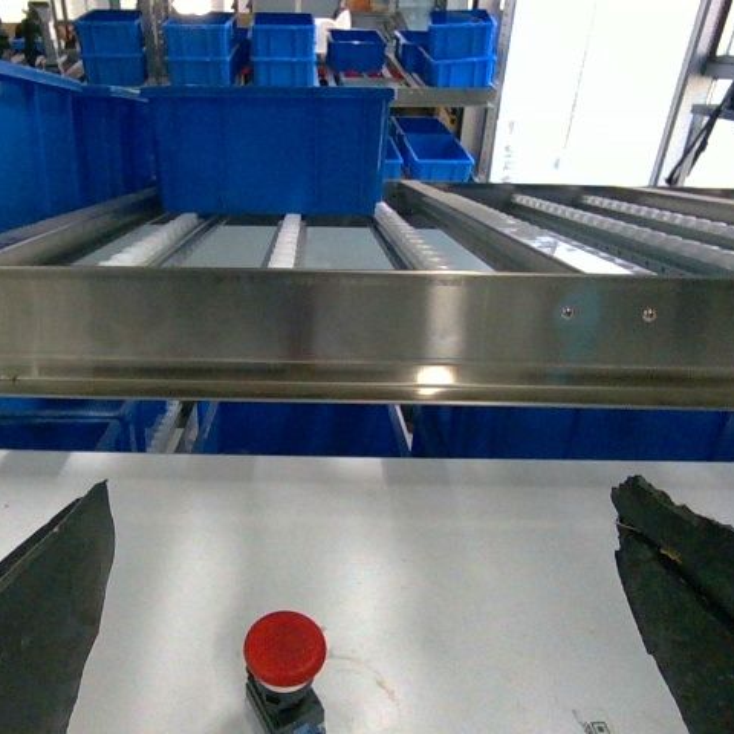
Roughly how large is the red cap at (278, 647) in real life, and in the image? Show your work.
Physical span ≈ 3.7 cm
Edges: (245, 641), (324, 657)
Span in the image = √((324 − 245)² + (657 − 641)²) = 81 px
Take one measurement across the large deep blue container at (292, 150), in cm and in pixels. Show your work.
Physical span ≈ 31.0 cm
Edges: (157, 149), (380, 151)
Span in the image = √((380 − 157)² + (151 − 149)²) = 223 px
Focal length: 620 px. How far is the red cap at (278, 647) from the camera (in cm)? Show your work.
Depth = focal length × physical span / span in the image = 620 × 3.7 / 81 = 28.3 cm
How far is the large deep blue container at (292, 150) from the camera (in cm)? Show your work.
Depth = focal length × physical span / span in the image = 620 × 31.0 / 223 = 86.2 cm
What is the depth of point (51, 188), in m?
0.724
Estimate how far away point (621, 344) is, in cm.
42.7
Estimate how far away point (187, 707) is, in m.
0.323
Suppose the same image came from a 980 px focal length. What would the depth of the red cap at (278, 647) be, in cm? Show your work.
Depth = focal length × physical span / span in the image = 980 × 3.7 / 81 = 44.8 cm
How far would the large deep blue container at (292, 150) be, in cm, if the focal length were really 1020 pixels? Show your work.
Depth = focal length × physical span / span in the image = 1020 × 31.0 / 223 = 141.8 cm
